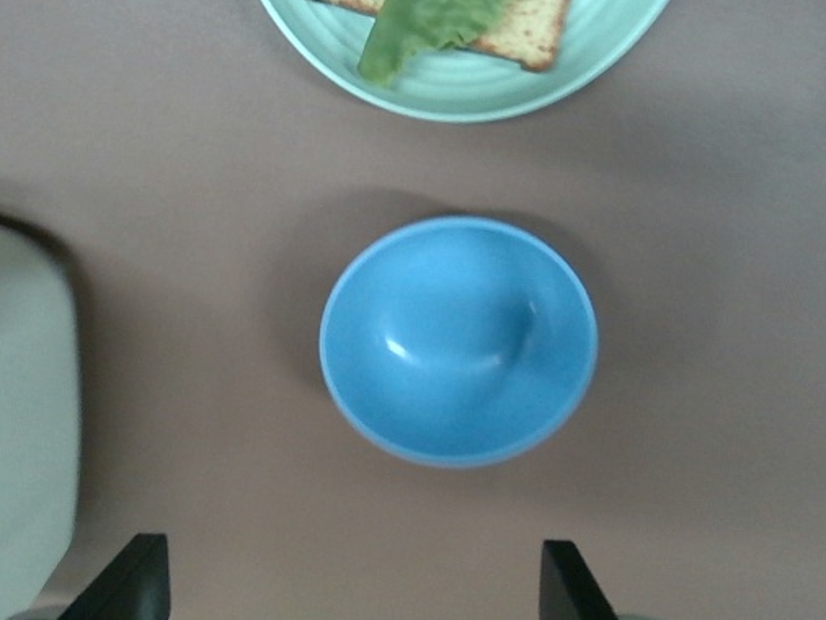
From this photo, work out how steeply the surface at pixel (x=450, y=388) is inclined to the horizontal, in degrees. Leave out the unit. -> 35
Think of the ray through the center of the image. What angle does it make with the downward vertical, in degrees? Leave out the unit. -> 23
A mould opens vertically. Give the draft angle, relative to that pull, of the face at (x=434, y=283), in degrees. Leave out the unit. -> 79
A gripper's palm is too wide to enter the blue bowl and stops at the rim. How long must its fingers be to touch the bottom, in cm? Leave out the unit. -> 5.1
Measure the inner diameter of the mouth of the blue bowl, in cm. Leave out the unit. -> 12.5
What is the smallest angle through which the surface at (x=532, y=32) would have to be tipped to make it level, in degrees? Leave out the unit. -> 1
